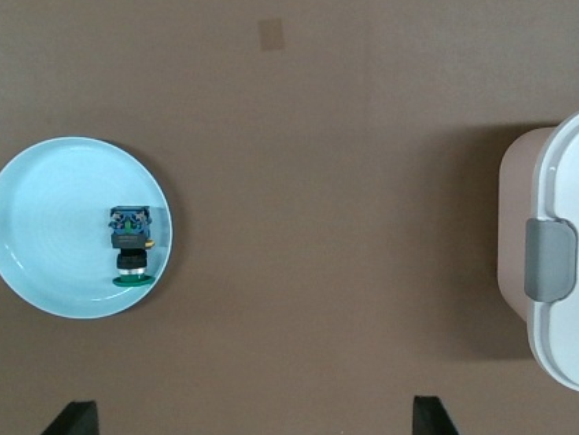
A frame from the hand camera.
Point [286, 423] and point [65, 18]: which is further from the camera?
Answer:
Point [286, 423].
From where this photo was taken, how far away is point [188, 262]?
Answer:
~55.3 cm.
What distance separates point [21, 406] from the camera?
Answer:
~57.5 cm.
Quick one: depth of point [269, 346]?
Answer:
~57.3 cm.
How far is point [133, 351] to point [269, 346]?
Answer:
~14.5 cm.
How far away does point [133, 351] sit from the point where this was shot?
Answer:
~56.9 cm.
Depth reading at point [95, 192]?
Answer:
~53.5 cm.
Estimate the true distance between point [21, 406] and point [286, 423].
Answer:
~28.7 cm.
